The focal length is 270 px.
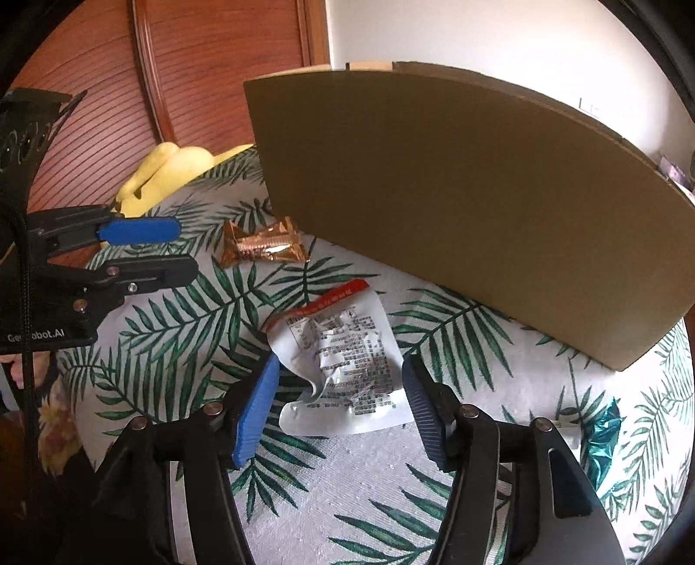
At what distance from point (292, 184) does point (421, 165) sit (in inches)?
3.74

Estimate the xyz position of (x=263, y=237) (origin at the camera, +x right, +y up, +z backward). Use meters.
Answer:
(-0.053, 0.034, -0.176)

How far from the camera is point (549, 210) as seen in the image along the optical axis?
0.280ft

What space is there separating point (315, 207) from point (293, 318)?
8.2cm

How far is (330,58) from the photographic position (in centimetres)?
154.0

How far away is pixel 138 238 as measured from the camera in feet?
0.46

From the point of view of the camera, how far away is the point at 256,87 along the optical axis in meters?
0.12

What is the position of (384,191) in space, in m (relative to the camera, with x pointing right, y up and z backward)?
(0.023, 0.052, -0.135)

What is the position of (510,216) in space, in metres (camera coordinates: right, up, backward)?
(0.077, 0.033, -0.101)

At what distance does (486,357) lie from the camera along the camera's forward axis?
0.426ft

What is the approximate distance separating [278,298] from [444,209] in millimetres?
111

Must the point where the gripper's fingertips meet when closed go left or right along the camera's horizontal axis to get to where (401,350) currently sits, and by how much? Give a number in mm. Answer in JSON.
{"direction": "right", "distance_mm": 31}

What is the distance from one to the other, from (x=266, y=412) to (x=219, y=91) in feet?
3.13

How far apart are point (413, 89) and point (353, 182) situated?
6.6 centimetres

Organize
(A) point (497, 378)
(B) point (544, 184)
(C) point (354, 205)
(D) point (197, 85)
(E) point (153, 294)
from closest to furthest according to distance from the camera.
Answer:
1. (B) point (544, 184)
2. (A) point (497, 378)
3. (C) point (354, 205)
4. (E) point (153, 294)
5. (D) point (197, 85)

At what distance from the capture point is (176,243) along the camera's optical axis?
215mm

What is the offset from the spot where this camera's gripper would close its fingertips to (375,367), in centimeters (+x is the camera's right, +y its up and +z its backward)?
(1.5, 0.0, 1.2)

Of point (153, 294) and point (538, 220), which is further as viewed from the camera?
point (153, 294)

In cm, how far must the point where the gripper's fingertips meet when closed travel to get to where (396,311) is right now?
4.6

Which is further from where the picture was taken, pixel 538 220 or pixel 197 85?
pixel 197 85

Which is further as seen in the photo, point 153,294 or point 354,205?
point 153,294

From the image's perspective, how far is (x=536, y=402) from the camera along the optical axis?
0.11m

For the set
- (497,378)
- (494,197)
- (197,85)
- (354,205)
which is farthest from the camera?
(197,85)

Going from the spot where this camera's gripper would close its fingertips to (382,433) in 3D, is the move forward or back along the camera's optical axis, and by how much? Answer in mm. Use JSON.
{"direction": "back", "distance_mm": 19}

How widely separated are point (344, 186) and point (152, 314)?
0.536 feet

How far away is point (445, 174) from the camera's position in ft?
0.35

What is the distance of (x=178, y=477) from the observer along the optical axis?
92 mm
